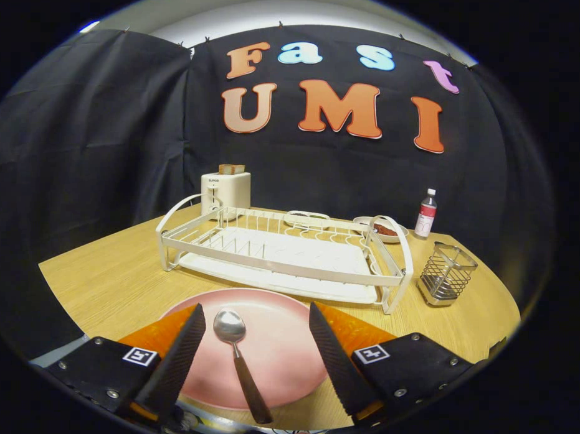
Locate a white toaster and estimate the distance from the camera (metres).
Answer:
(226, 189), 0.559 metres

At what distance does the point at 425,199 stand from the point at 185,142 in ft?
3.599

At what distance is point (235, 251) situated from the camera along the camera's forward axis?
1.272 ft

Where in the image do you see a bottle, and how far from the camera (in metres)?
(425,213), 0.601 metres

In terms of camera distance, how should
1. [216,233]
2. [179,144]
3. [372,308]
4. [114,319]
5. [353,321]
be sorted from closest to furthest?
[353,321] < [114,319] < [372,308] < [216,233] < [179,144]

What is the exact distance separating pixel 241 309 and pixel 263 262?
0.081 metres

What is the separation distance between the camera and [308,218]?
1.579ft

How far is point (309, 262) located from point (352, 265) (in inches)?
3.63

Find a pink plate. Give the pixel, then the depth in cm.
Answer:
[281, 347], 18.0 cm

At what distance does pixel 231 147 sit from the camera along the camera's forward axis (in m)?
0.885

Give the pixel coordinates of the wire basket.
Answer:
[446, 272]

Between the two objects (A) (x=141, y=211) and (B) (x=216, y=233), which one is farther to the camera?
(A) (x=141, y=211)

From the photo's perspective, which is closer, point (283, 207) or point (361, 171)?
point (361, 171)

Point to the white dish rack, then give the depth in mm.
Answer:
(281, 253), 406 mm

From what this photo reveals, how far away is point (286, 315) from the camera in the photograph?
23.2cm

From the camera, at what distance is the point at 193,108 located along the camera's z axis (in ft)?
2.703

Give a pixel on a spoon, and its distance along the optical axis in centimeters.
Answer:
(237, 353), 15.9 centimeters

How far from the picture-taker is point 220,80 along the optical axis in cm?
79.4

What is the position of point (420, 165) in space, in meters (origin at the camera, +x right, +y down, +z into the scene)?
(0.566, -0.252, 0.710)

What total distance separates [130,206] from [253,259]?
74.9 centimetres

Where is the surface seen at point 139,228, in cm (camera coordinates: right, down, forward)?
(-42.0, 3.4, 46.3)

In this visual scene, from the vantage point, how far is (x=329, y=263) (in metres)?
0.391

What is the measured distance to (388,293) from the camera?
27.1 centimetres
